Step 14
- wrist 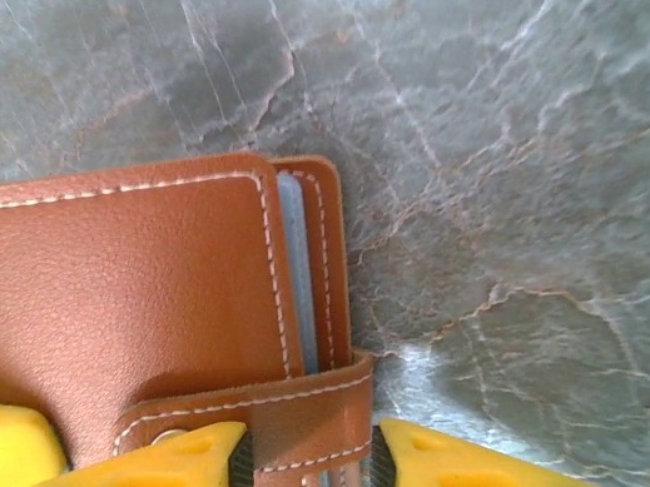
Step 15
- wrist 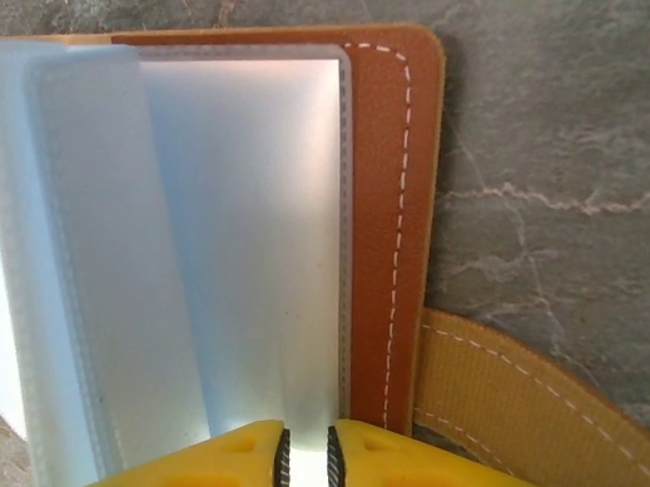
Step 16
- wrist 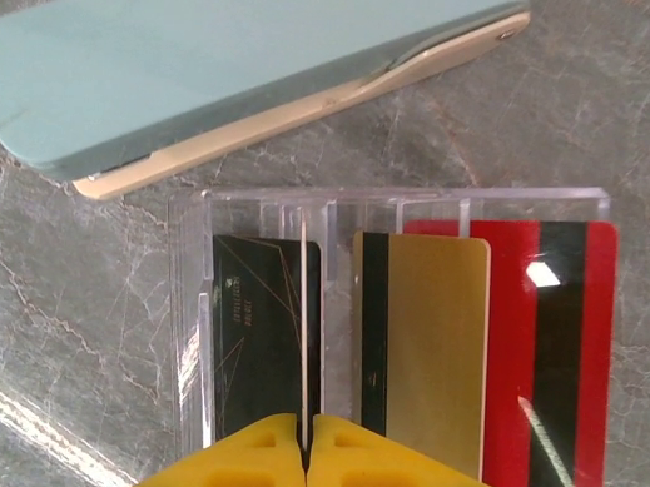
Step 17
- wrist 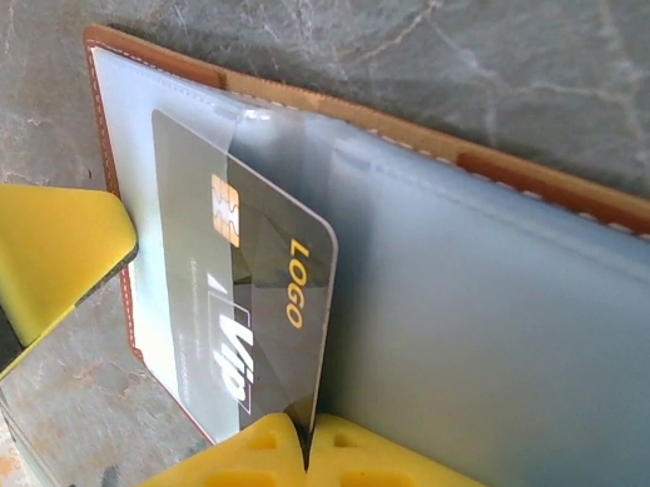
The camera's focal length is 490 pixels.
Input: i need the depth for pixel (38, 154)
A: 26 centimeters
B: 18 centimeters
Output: B: 18 centimeters
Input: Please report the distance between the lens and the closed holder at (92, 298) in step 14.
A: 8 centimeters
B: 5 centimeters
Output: A: 8 centimeters
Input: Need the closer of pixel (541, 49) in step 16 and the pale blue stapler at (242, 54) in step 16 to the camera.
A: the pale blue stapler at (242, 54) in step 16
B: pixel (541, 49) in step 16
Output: A: the pale blue stapler at (242, 54) in step 16
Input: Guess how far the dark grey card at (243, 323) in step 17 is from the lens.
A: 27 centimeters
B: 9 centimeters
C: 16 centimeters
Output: B: 9 centimeters
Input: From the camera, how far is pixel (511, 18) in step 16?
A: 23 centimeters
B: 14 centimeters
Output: B: 14 centimeters
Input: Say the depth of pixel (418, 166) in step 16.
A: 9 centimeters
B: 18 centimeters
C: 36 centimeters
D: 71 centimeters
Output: B: 18 centimeters
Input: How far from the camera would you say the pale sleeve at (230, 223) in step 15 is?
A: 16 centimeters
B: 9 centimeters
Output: B: 9 centimeters
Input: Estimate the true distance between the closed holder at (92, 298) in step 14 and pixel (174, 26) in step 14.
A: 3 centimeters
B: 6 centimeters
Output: B: 6 centimeters
